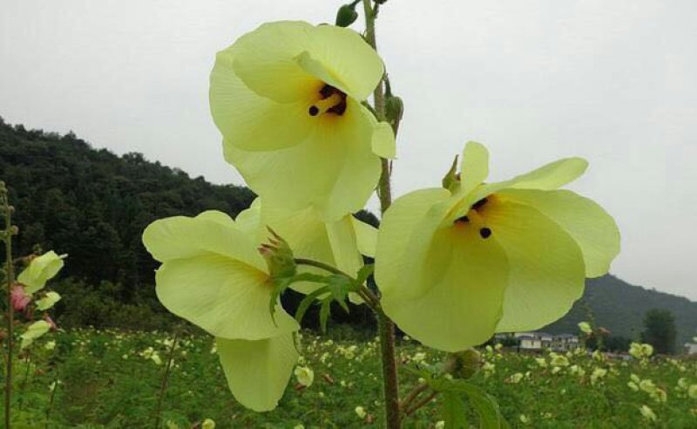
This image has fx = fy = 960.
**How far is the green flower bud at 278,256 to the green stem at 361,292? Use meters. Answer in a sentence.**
The green flower bud at 278,256 and the green stem at 361,292 are 0.051 meters apart.

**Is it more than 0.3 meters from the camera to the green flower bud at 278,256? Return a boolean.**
true

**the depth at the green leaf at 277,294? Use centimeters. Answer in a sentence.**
The camera is separated from the green leaf at 277,294 by 52.6 centimeters.

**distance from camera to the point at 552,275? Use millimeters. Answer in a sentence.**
Relative to the camera, the point at 552,275 sits at a depth of 499 millimeters.

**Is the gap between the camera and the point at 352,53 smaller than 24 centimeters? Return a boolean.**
false

